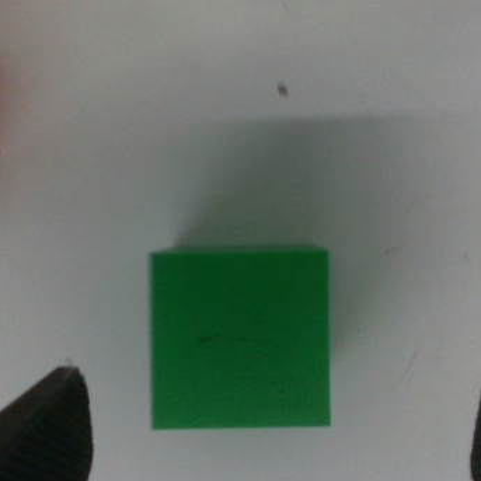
For my lab report, what is the width of the green cube at pixel (x=240, y=296)? Answer: 1.9 in
depth from camera for the green cube at pixel (x=240, y=296) Answer: 6.7 in
